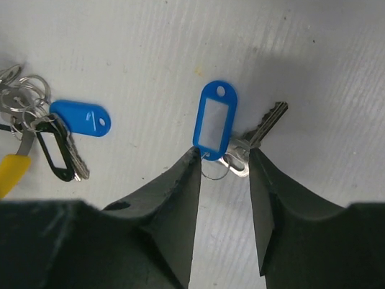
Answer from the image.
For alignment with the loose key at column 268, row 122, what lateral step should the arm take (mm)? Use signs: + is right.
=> 24
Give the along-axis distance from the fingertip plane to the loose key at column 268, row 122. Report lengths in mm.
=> 16
